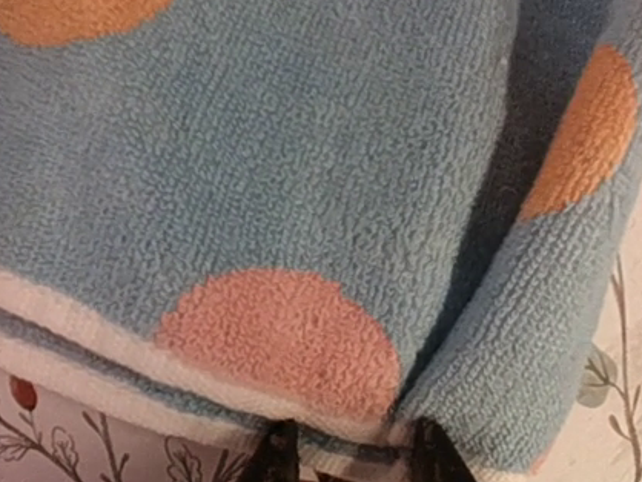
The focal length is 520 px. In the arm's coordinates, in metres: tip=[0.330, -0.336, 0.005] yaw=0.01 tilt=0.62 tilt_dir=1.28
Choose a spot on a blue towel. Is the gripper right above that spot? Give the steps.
Blue towel: at (254, 131)
Where the gripper would land: (355, 445)
Gap right in the picture ≈ -0.019 m
Gap up in the picture ≈ 0.059 m
Picture right, in the arm's axes = (cos(yaw), sin(yaw)) = (cos(0.01), sin(0.01)) = (1.000, 0.010)
Picture up, in the arm's axes = (-sin(yaw), cos(yaw)) = (-0.010, 1.000)
Move = gap right × picture right + gap up × picture up = -0.019 × (1.000, 0.010) + 0.059 × (-0.010, 1.000) = (-0.020, 0.059) m
Goal = tip + move = (0.330, -0.336) + (-0.020, 0.059) = (0.310, -0.277) m
Length of the move = √((-0.020)² + 0.059²) = 0.062 m
Lined up (within 0.02 m)? 0.062 ≥ 0.02, so no
